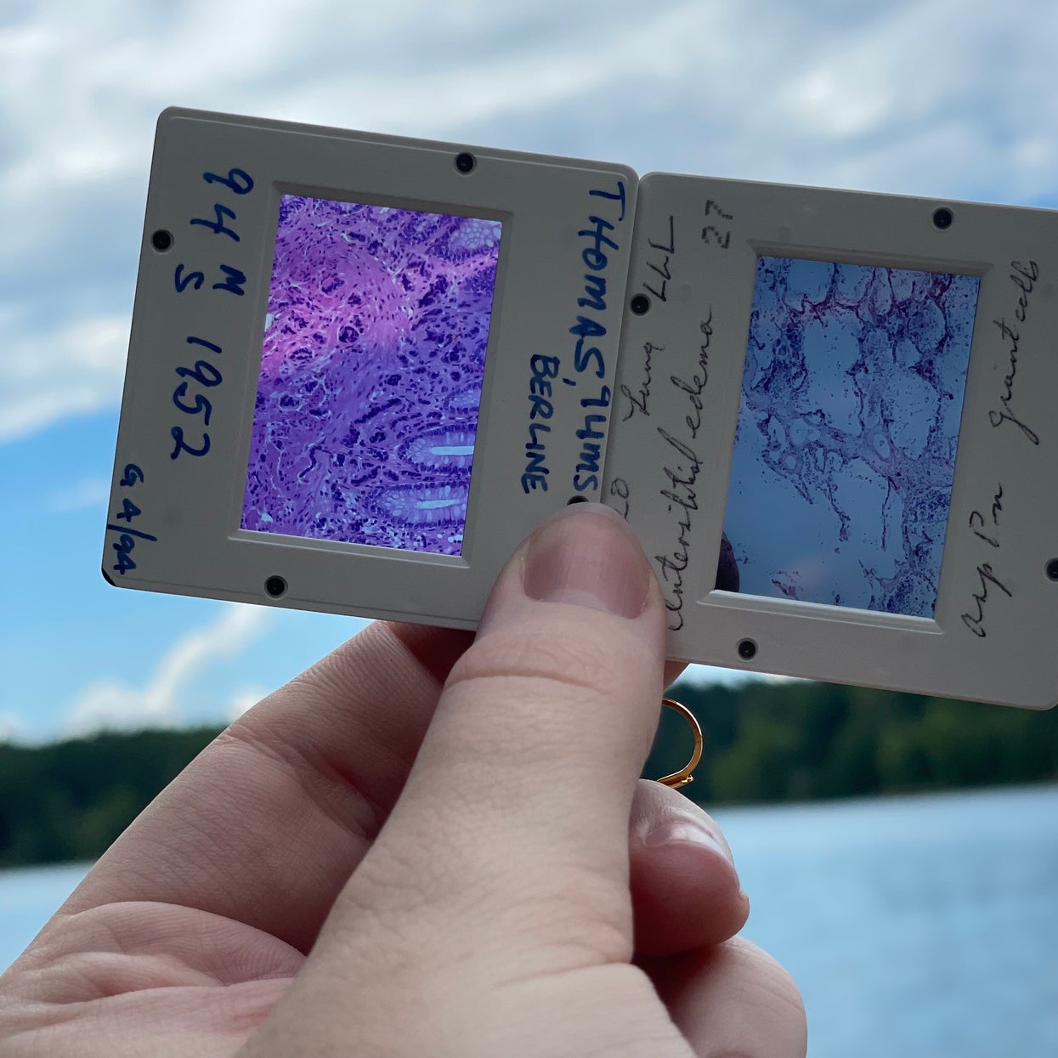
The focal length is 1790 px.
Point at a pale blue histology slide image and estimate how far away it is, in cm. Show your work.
Position in the image: (850, 432)
Edges: (830, 603), (867, 267)
Apparent size = sqrt((867 - 830)^2 + (603 - 267)^2) = 338 px
Real size: about 3.5 cm
Distance from the camera = focal length * real size / apparent size = 1790 * 3.5 / 338 = 18.5 cm
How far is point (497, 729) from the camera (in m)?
0.152
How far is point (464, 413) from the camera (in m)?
0.184
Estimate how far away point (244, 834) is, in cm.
19.0
